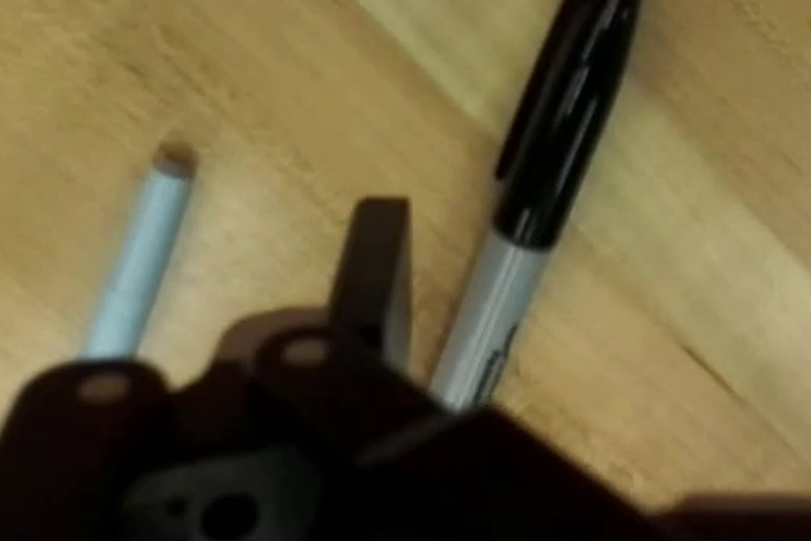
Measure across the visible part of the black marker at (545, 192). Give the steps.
Physical size ≈ 1.6 cm
Endpoints: (495, 172), (575, 204)
Size in the image = sqrt((575 - 495)^2 + (204 - 172)^2) = 86 px
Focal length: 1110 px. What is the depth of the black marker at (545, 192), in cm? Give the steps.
Depth = focal length * physical size / size in the image = 1110 * 1.6 / 86 = 20.7 cm
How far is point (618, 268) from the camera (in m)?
0.212
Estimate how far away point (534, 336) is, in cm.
21.3
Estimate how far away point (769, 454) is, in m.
0.227
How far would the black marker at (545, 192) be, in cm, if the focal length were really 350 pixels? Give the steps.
Depth = focal length * physical size / size in the image = 350 * 1.6 / 86 = 6.5 cm
